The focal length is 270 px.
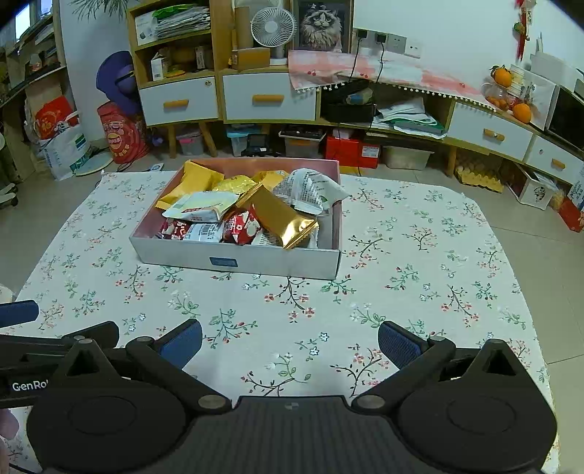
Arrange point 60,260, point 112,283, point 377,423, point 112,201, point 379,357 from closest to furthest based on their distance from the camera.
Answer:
point 377,423 < point 379,357 < point 112,283 < point 60,260 < point 112,201

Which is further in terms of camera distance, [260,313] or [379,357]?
[260,313]

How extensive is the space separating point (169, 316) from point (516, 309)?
1.422 feet

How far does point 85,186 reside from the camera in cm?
108.8

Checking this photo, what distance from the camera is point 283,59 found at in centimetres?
87.9

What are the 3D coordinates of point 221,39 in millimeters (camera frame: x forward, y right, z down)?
(770, -280, -845)

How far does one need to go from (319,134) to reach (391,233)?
822 mm

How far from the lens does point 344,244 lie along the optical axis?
343mm

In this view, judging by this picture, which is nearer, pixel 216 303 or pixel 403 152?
pixel 216 303

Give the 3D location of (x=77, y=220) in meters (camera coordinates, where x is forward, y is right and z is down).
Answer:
(0.389, -0.408, -0.071)

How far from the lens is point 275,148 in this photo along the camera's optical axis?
43.69 inches

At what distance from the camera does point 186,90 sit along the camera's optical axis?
88.5 cm

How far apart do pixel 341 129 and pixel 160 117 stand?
78.2 cm

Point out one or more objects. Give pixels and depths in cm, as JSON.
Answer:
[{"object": "small fan", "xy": [272, 26], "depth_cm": 77.2}, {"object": "long gold wrapper", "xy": [281, 216], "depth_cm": 28.1}, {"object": "white printed bag", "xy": [308, 190], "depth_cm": 28.2}]

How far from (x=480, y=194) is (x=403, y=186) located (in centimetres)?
91.8

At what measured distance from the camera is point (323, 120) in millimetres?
969

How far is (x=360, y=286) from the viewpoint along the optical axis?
0.978 ft

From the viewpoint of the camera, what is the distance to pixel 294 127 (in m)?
1.038
